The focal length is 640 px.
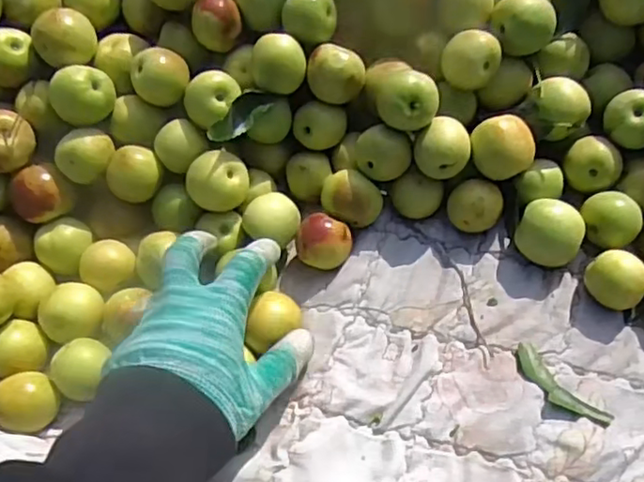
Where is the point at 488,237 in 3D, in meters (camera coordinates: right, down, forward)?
(0.109, -0.002, 0.420)

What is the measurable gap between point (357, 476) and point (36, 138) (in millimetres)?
289

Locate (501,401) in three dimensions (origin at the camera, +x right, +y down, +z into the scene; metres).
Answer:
(0.103, 0.092, 0.367)

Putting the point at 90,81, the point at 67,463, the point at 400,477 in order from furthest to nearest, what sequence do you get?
the point at 90,81 > the point at 400,477 > the point at 67,463

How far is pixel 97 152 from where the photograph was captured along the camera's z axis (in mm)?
405

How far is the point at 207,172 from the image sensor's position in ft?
1.277

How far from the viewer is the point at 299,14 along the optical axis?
0.399 m

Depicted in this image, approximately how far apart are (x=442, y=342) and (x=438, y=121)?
0.445ft

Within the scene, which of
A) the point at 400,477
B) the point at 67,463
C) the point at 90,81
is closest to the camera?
the point at 67,463

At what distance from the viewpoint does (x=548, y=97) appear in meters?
0.394

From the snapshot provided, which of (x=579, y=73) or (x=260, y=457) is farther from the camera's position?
(x=579, y=73)

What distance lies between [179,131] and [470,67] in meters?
0.186

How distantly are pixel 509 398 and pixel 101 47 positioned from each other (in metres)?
0.336

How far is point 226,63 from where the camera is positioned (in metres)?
0.424

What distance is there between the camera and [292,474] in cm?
34.9

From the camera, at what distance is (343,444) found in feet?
1.181

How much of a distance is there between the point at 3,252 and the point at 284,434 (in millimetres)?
214

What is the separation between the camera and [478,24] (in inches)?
15.83

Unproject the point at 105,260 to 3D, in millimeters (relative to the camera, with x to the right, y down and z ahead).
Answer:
(-139, 12, 412)

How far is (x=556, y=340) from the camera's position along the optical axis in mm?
382

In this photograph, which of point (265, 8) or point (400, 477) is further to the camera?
point (265, 8)

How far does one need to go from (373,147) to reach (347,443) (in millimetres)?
177

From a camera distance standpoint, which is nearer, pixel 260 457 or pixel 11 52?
pixel 260 457
